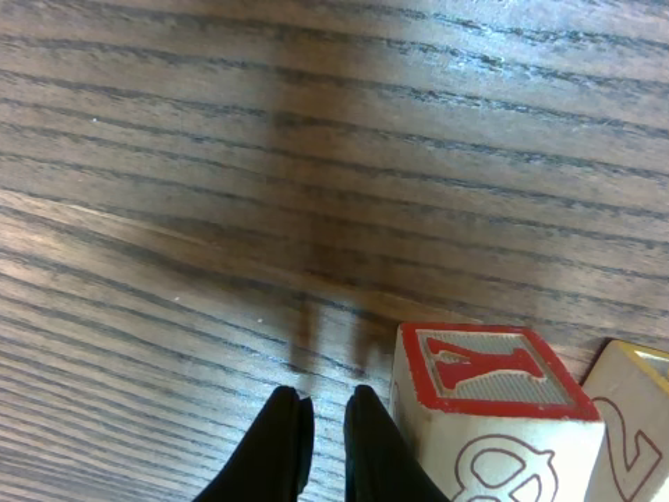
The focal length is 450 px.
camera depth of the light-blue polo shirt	not visible
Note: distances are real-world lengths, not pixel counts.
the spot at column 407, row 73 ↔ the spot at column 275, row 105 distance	2.5 cm
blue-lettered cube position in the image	blue-lettered cube not found
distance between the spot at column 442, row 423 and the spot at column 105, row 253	7.6 cm
